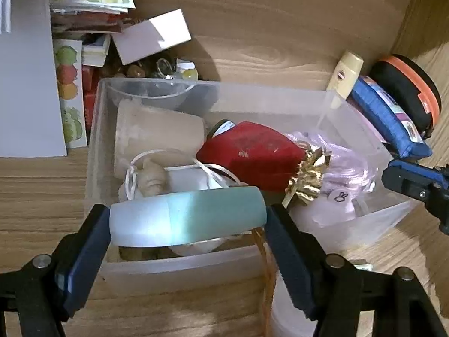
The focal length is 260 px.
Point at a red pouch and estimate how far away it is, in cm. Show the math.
Position in the image: (254, 152)
Edge pixels: (217, 135), (295, 173)
Size in pixels = √((295 - 217)² + (173 - 135)²) = 87 px
Physical size ≈ 6.4 cm
Depth = focal length · physical size / size in pixels = 260 · 6.4 / 87 = 19.1 cm
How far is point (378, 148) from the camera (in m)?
0.207
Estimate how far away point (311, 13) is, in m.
0.321
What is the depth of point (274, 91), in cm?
24.7
